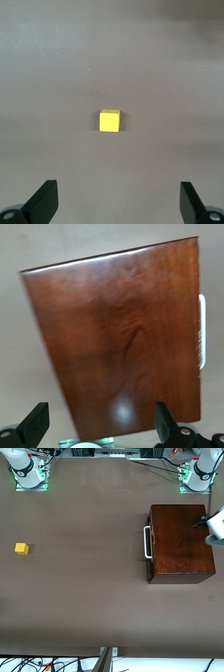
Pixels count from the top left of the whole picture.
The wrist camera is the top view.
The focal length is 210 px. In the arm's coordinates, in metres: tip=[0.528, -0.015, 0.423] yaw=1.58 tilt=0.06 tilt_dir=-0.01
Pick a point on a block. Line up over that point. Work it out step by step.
Block: pixel (110, 120)
Spot straight below the gripper: (129, 105)
Gap right in the image ≈ -0.048 m
Gap up in the image ≈ -0.032 m
Image right, in the arm's axes = (cos(yaw), sin(yaw)) = (cos(1.58), sin(1.58)) = (-0.009, 1.000)
Image up, in the arm's axes = (-sin(yaw), cos(yaw)) = (-1.000, -0.009)
Move = gap right × image right + gap up × image up = -0.048 × (-0.009, 1.000) + (-0.032) × (-1.000, -0.009) = (0.032, -0.048) m
Target = tip + move = (0.528, -0.015) + (0.032, -0.048) = (0.560, -0.063) m
Distance to move = √(0.032² + (-0.048)²) = 0.058 m
Already lined up (within 0.02 m)? 0.058 ≥ 0.02, so no
